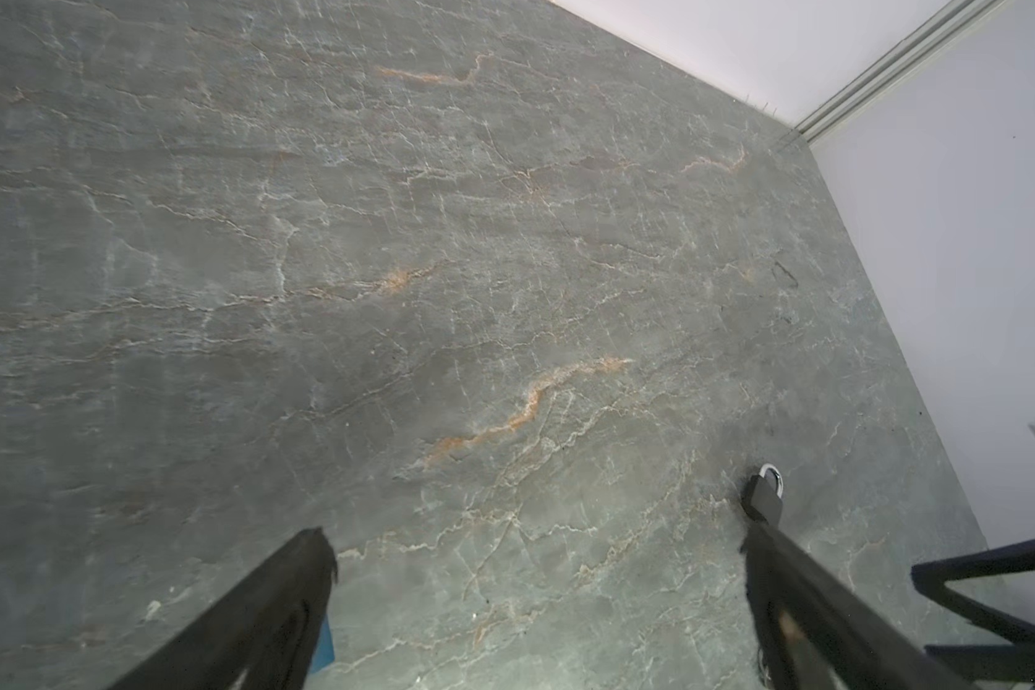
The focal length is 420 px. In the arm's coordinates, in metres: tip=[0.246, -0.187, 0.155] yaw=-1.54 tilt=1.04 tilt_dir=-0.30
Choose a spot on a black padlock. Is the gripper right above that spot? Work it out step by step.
Black padlock: at (762, 493)
Where the gripper would land: (383, 558)
Offset right in the image ≈ 0.281 m
Offset up in the image ≈ 0.039 m
Image right, in the arm's axes = (cos(yaw), sin(yaw)) = (cos(-1.54), sin(-1.54)) = (0.031, -1.000)
Image up, in the arm's axes = (-sin(yaw), cos(yaw)) = (1.000, 0.031)
Move = offset right × image right + offset up × image up = 0.281 × (0.031, -1.000) + 0.039 × (1.000, 0.031) = (0.048, -0.280) m
Target = tip + move = (0.246, -0.187) + (0.048, -0.280) = (0.294, -0.467) m
Distance to move = √(0.048² + (-0.280)²) = 0.284 m
Lined up (within 0.02 m)? 0.284 ≥ 0.02, so no
